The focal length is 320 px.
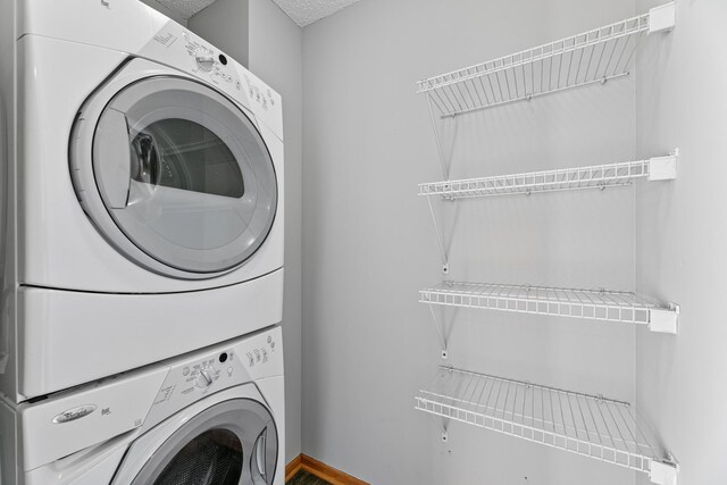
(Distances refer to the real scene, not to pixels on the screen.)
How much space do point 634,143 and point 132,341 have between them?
5.10 feet

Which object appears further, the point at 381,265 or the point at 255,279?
the point at 381,265

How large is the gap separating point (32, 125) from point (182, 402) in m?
0.70

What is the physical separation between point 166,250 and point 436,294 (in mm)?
863

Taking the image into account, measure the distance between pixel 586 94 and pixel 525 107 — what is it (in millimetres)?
191

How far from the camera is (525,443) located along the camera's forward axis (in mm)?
1217

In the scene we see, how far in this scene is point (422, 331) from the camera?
145 centimetres

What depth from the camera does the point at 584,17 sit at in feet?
3.69

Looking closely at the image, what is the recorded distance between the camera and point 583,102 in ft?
3.72

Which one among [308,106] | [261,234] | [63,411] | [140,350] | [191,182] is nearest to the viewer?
[63,411]

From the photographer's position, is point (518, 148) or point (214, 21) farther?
point (214, 21)

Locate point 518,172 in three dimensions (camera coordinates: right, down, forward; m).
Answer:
(0.59, -0.27, 1.24)

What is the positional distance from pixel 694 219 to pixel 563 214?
48 cm

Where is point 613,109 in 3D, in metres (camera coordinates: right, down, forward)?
(0.84, -0.45, 1.09)

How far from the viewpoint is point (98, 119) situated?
0.69 m

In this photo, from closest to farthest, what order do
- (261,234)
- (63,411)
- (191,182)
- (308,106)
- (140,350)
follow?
(63,411), (140,350), (191,182), (261,234), (308,106)

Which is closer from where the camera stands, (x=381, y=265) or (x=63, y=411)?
(x=63, y=411)

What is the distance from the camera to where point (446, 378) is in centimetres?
137

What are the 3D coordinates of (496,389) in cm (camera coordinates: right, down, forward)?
(52, 57, 126)

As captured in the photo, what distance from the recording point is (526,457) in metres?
1.22

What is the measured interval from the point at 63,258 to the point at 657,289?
1.43 metres

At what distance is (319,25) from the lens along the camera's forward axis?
1.75m

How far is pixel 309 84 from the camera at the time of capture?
70.6 inches
